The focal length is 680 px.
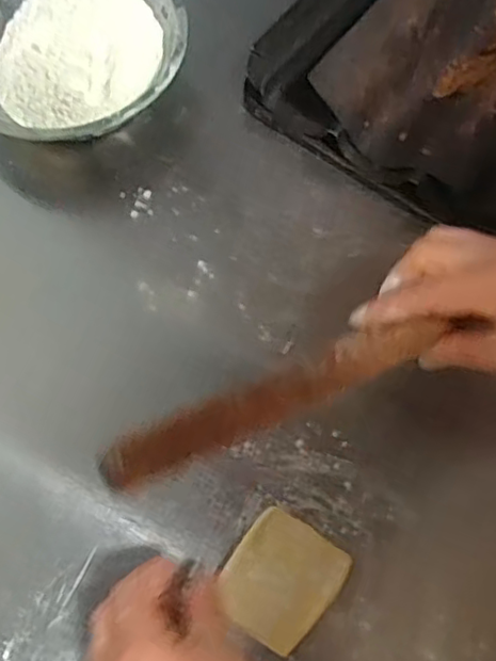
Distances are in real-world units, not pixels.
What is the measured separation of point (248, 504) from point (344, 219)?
0.222m

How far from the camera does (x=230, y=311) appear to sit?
0.489 meters

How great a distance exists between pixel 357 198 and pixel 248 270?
0.101 meters

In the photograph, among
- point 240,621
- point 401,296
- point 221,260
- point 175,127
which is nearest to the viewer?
point 401,296

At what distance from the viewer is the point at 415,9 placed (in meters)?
0.539

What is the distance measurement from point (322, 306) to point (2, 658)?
310mm

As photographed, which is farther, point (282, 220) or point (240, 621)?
point (282, 220)

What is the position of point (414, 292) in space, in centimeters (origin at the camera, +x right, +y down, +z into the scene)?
(8.8, -2.0, 36.2)

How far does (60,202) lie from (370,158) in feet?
0.856

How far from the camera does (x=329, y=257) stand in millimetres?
505

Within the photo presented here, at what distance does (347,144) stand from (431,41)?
12.4 centimetres

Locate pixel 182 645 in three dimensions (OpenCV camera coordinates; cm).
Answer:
(-3.3, 15.9, 34.0)

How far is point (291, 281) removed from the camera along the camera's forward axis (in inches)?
19.70

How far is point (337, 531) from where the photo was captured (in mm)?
433

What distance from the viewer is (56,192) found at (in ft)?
1.867

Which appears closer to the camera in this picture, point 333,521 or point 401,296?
point 401,296

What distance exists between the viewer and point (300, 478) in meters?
0.445

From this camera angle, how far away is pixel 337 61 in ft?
1.630

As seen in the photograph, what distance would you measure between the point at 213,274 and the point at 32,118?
0.659ft

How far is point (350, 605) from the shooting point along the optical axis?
415 mm

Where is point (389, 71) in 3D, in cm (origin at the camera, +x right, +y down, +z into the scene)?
(10.9, -19.9, 52.3)

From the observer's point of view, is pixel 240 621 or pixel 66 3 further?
pixel 66 3

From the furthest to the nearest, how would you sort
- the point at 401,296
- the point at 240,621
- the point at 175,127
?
the point at 175,127
the point at 240,621
the point at 401,296
